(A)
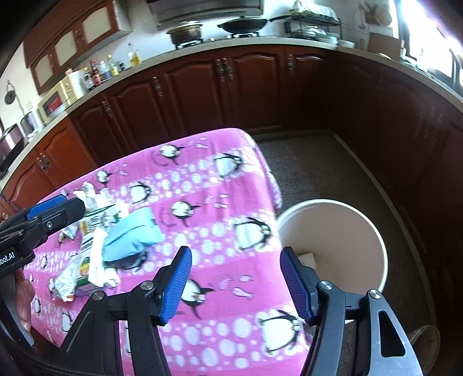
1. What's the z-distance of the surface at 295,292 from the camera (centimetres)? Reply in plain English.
The distance between the lens and the surface at 295,292 is 8.1cm.
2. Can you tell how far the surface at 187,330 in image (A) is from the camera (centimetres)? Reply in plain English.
The surface at 187,330 in image (A) appears at a camera distance of 17.6cm.
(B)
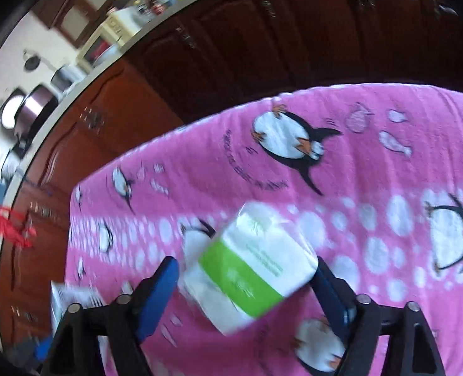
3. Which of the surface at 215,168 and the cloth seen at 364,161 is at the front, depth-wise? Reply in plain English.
Measured from the camera, the closer of the surface at 215,168 and the cloth seen at 364,161 is the cloth seen at 364,161.
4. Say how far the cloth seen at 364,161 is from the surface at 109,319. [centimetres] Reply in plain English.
The surface at 109,319 lies at a distance from the cloth seen at 364,161 of about 14.8cm.
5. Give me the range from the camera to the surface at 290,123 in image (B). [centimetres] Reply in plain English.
The distance from the camera to the surface at 290,123 in image (B) is 11.3cm.
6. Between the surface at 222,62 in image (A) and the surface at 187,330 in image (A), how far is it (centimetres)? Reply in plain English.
Measured in 3D, the distance from the surface at 187,330 in image (A) to the surface at 222,62 in image (A) is 119.1cm.
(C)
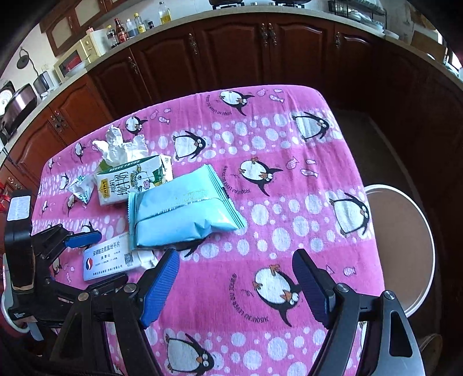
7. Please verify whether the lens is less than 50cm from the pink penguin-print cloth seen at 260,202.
Yes.
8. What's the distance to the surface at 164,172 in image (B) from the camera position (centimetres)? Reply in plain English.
As far as I can tell, the surface at 164,172 in image (B) is 16.8cm from the camera.
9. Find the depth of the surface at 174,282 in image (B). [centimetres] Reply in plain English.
The distance between the lens and the surface at 174,282 in image (B) is 10.2cm.
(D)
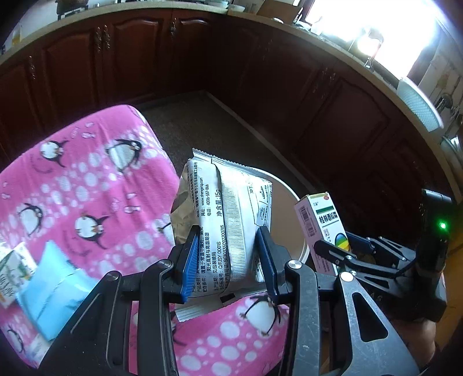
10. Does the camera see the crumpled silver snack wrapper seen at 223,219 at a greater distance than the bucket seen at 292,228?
No.
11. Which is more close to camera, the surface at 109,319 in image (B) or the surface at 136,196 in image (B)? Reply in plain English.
Of the surface at 109,319 in image (B) and the surface at 136,196 in image (B), the one in front from the camera's view is the surface at 109,319 in image (B).
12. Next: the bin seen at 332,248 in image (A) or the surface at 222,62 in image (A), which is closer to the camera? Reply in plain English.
Depth-wise, of the bin seen at 332,248 in image (A) and the surface at 222,62 in image (A), the nearer is the bin seen at 332,248 in image (A).
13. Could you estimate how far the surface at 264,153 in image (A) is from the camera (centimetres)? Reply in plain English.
The camera sees the surface at 264,153 in image (A) at a depth of 123.7cm.
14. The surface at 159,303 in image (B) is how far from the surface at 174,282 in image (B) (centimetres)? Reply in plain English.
The surface at 174,282 in image (B) and the surface at 159,303 in image (B) sit about 2.5cm from each other.
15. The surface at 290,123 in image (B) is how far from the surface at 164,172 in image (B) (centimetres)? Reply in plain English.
Going straight from the surface at 164,172 in image (B) to the surface at 290,123 in image (B) covers 11.4cm.
